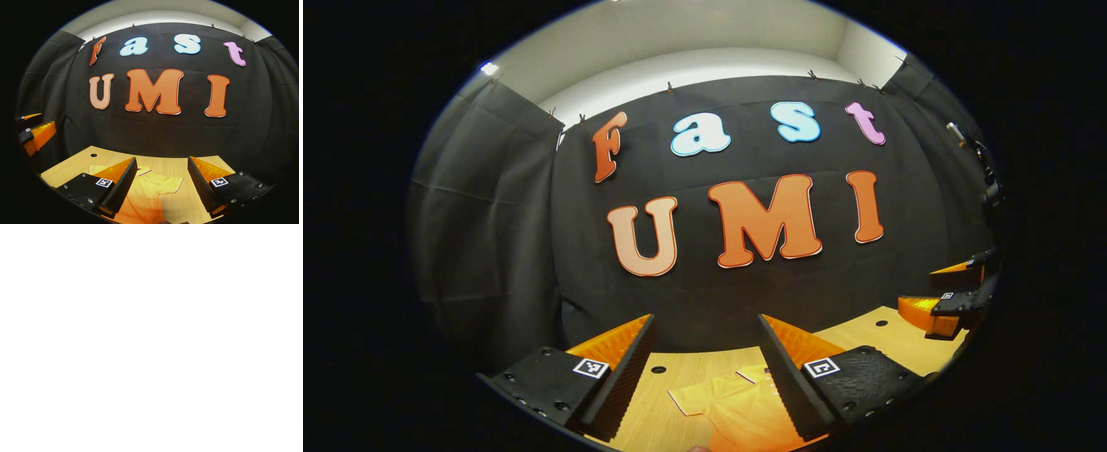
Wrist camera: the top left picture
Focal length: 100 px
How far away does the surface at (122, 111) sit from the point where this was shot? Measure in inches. 26.0
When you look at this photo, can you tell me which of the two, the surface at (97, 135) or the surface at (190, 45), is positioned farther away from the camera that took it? surface at (97, 135)
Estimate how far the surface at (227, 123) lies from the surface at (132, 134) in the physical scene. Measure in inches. 26.1
